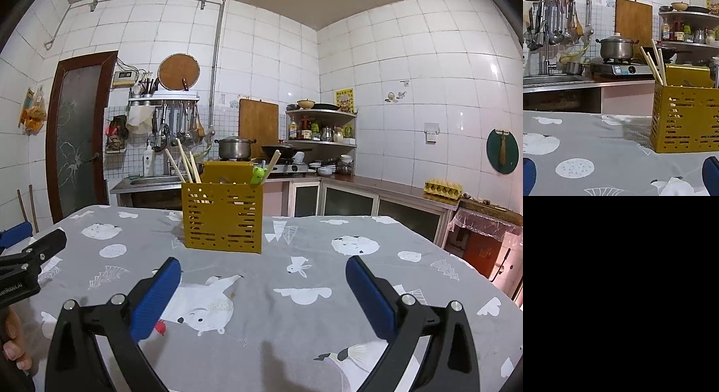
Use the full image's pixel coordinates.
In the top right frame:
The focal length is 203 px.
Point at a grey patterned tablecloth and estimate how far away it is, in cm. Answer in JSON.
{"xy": [585, 156], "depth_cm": 34.6}
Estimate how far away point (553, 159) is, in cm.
32.8
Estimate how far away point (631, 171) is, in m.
0.310
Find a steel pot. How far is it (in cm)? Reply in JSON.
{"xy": [616, 49], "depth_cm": 139.9}
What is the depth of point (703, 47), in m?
2.059
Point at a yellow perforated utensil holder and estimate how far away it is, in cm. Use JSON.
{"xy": [692, 119], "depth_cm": 36.3}
